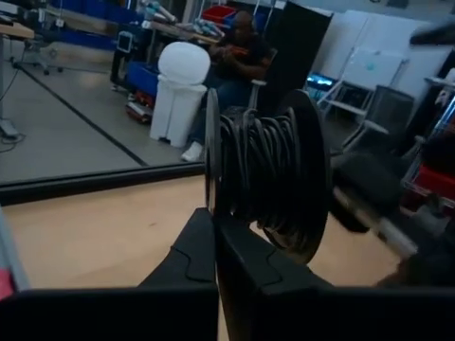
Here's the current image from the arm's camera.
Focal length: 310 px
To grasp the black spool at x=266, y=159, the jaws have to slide right.
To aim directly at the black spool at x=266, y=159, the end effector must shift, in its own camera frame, up.
